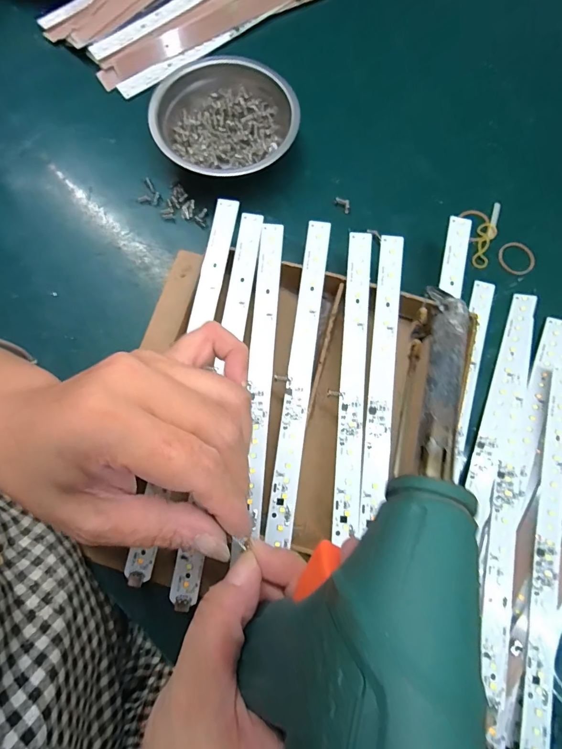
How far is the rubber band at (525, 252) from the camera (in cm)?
34.2
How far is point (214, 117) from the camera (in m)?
0.329
